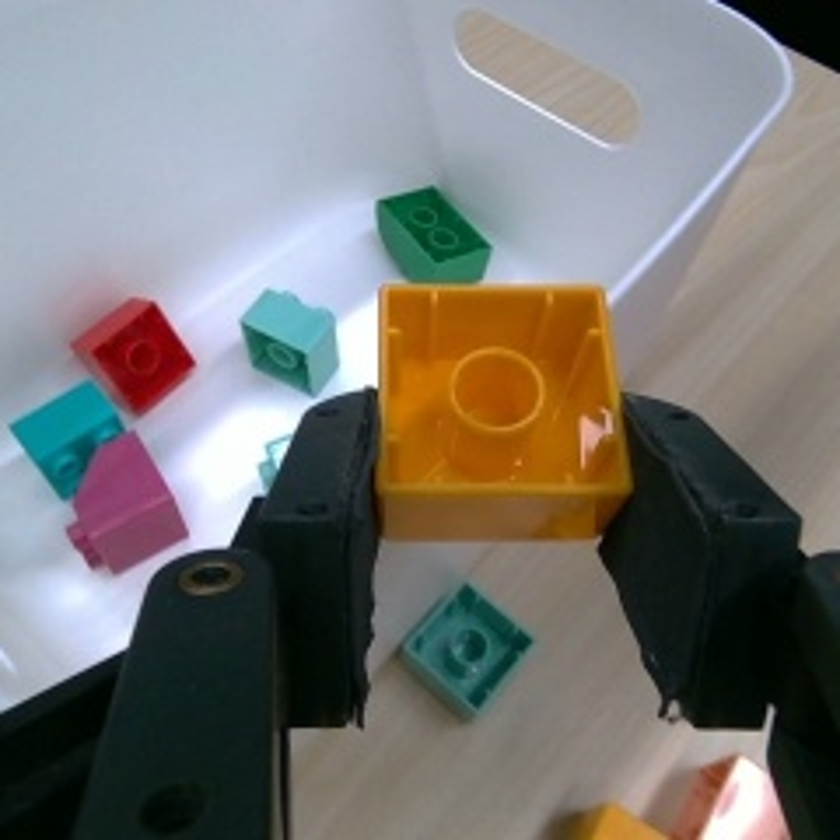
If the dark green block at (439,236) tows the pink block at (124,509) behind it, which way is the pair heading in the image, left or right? right
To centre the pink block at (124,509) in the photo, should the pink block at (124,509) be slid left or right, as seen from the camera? right
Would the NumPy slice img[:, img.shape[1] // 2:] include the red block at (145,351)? no
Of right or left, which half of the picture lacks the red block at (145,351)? right
